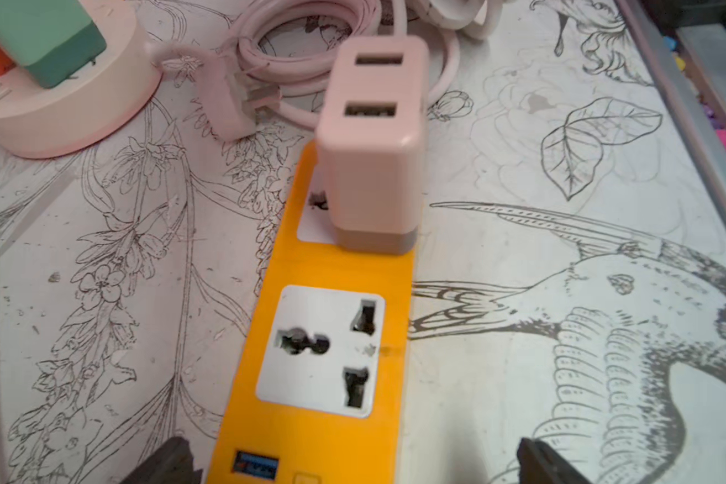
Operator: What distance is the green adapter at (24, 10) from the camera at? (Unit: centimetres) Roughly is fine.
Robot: Roughly 17 centimetres.
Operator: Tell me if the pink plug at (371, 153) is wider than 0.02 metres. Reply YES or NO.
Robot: YES
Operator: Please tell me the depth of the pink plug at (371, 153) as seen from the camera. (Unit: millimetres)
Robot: Maybe 109 millimetres.
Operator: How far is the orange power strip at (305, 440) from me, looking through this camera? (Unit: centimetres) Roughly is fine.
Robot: 11 centimetres or so.
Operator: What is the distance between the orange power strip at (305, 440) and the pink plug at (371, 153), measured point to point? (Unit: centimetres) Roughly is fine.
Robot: About 8 centimetres, straight-line.
